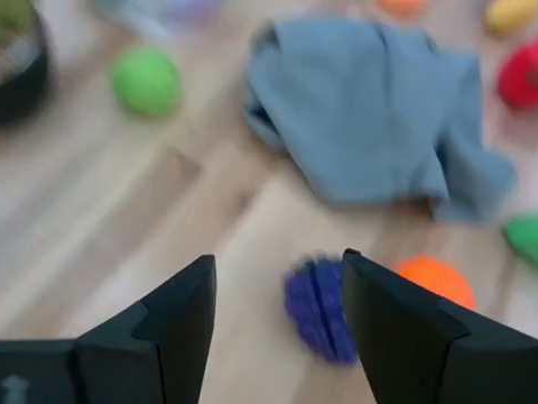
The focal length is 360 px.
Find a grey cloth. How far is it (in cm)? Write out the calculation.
Position in the image: (364, 100)
Endpoints: (248, 97), (480, 131)
Span in pixels = √((480 − 248)² + (131 − 97)²) = 234 px
True span ≈ 18.0 cm
Distance from the camera = focal length × true span ÷ span in pixels = 360 × 18.0 ÷ 234 = 27.7 cm
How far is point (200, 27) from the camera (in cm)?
34.7
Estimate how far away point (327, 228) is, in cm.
26.5
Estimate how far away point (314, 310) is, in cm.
20.4
